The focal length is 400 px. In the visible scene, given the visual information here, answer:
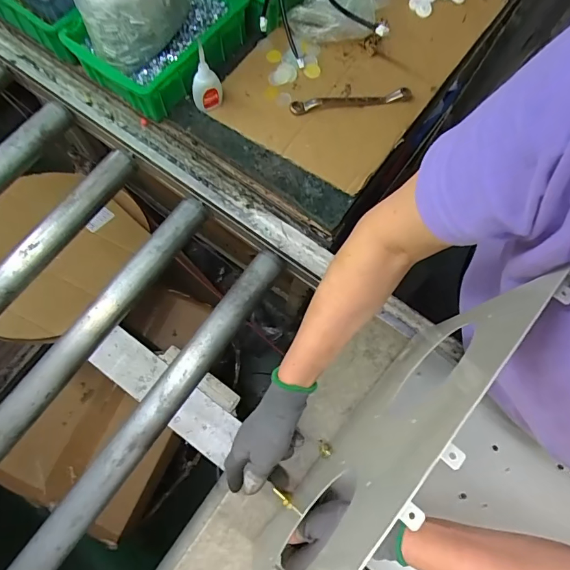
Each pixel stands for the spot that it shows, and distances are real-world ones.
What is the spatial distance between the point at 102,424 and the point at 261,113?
751 millimetres

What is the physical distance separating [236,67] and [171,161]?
18.8cm

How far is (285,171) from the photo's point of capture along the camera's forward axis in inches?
24.01

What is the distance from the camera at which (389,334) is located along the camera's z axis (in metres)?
0.561

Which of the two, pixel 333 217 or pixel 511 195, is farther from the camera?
pixel 333 217

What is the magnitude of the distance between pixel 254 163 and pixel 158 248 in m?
0.193

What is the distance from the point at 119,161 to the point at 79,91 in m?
0.133

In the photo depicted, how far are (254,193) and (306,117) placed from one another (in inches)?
5.85

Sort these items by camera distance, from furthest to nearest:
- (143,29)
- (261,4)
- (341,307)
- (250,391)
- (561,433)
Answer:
(250,391), (261,4), (143,29), (341,307), (561,433)

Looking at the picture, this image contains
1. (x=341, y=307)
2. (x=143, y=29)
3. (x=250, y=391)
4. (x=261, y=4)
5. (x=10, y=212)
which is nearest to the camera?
(x=341, y=307)

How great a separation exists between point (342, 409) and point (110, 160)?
1.697ft

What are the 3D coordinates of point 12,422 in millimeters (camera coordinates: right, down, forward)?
(-359, 182, 534)

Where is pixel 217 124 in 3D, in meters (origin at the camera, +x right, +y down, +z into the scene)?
(-0.106, -0.252, 0.633)

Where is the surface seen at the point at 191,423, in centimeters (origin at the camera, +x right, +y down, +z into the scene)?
(-17.0, 25.3, 73.9)

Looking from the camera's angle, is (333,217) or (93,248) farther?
(93,248)

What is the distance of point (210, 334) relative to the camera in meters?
0.567

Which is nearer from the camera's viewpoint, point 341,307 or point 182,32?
point 341,307

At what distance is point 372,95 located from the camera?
0.644 metres

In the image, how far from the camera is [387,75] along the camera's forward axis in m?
0.652

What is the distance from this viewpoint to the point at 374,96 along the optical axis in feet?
2.103

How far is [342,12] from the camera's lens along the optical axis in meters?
0.612

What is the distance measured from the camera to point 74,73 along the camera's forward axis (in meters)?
0.673

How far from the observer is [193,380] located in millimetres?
559
